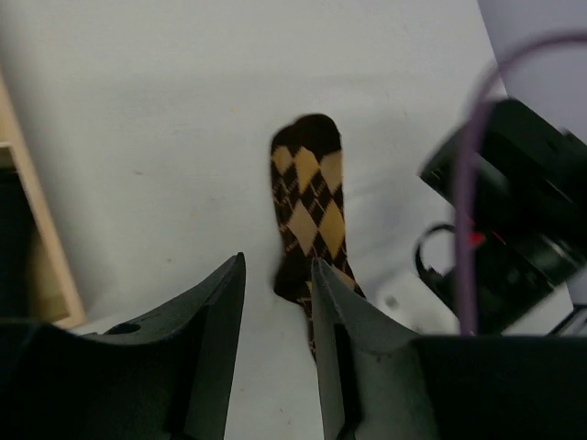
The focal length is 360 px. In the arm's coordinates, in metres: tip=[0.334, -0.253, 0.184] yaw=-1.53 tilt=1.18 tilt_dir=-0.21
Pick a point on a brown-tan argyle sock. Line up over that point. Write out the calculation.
Brown-tan argyle sock: at (306, 151)
Going straight down, the gripper lands at: (179, 283)
Gap right in the picture ≈ 0.106 m
Gap up in the picture ≈ 0.131 m
Picture right, in the arm's axes = (cos(yaw), sin(yaw)) = (cos(-1.53), sin(-1.53)) = (0.041, -0.999)
Picture up, in the arm's axes = (-sin(yaw), cos(yaw)) = (0.999, 0.041)
Move = gap right × picture right + gap up × picture up = 0.106 × (0.041, -0.999) + 0.131 × (0.999, 0.041) = (0.135, -0.101) m
New position = tip + move = (0.334, -0.253) + (0.135, -0.101) = (0.469, -0.354) m
Distance to move = √(0.135² + (-0.101)²) = 0.169 m
Already lined up (within 0.02 m)? 0.169 ≥ 0.02, so no
